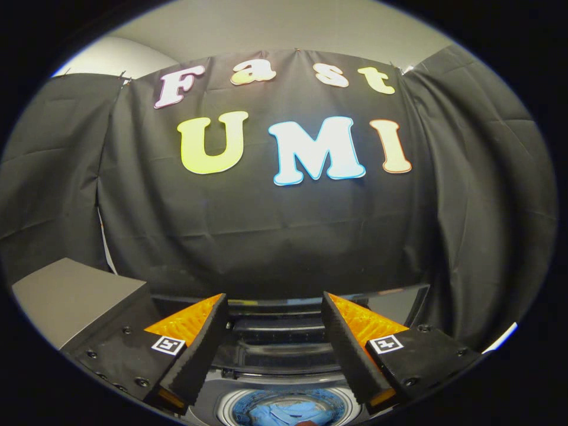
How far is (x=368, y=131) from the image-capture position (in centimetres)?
73.4

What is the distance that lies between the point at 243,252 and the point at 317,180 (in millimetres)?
434

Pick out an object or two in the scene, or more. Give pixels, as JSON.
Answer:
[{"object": "blue clothes", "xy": [289, 411]}, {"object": "washing machine", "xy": [286, 378]}, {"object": "raised lid", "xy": [397, 302]}]

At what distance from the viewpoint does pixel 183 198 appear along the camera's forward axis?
741 millimetres

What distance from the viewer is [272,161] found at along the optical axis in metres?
0.737

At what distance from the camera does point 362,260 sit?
0.747m

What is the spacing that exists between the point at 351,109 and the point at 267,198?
615 mm

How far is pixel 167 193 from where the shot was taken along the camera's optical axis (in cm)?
73.0

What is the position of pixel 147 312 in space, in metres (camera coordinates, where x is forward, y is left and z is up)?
(0.210, 0.216, -0.177)

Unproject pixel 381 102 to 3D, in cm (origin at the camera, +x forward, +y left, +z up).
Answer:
(74.6, -50.1, 65.6)

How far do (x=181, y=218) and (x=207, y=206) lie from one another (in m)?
0.134

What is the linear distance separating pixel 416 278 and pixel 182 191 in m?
1.216

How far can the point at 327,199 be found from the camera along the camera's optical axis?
72.7cm

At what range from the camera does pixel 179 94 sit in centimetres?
71.2

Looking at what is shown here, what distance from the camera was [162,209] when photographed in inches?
28.76
